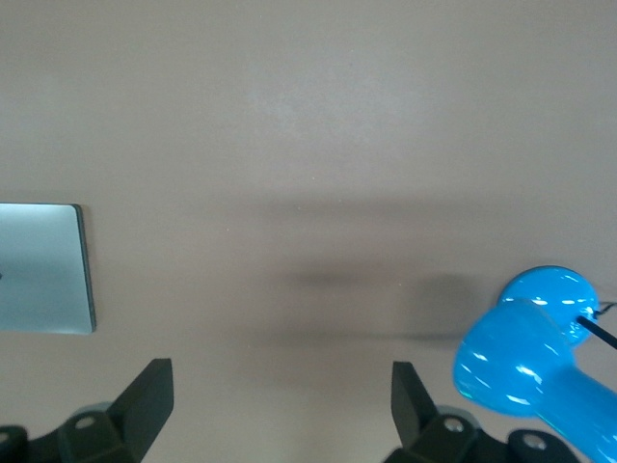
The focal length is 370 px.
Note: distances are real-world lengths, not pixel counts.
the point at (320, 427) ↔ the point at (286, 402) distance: 7.2 cm.
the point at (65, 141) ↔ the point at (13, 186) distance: 11.5 cm.
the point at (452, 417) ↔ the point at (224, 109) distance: 49.5 cm.
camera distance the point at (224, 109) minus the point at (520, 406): 19.2 cm.
